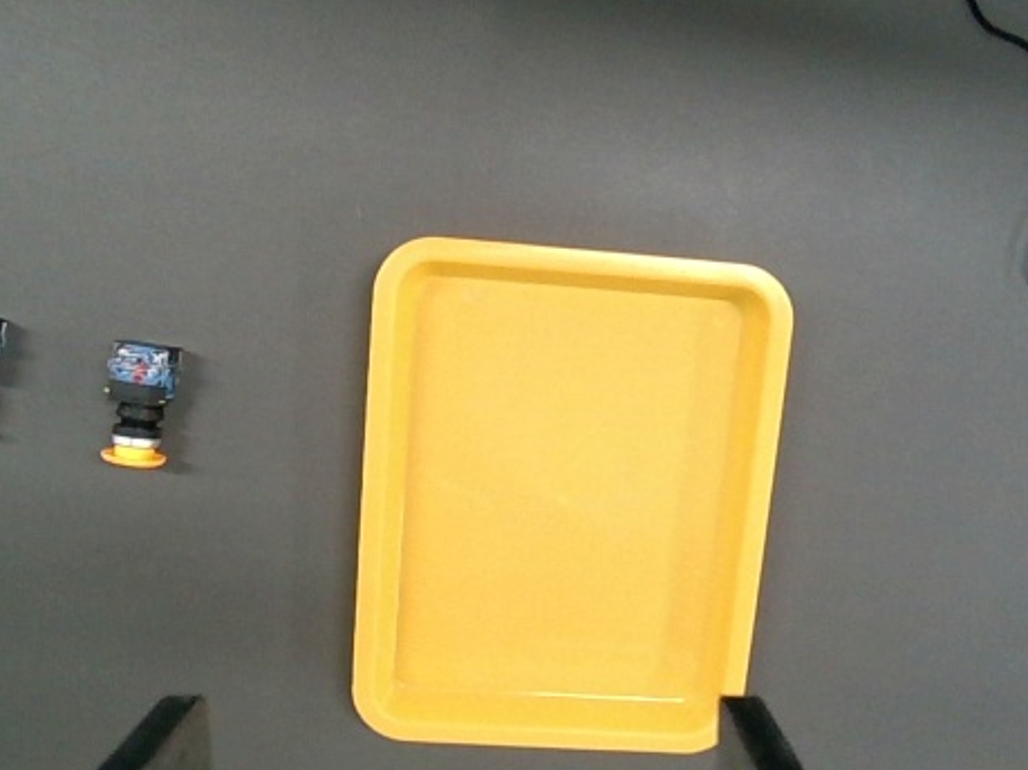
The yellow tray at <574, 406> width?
That'd be about 26.4 centimeters.
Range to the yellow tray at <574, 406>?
I'd estimate 57.8 centimeters.
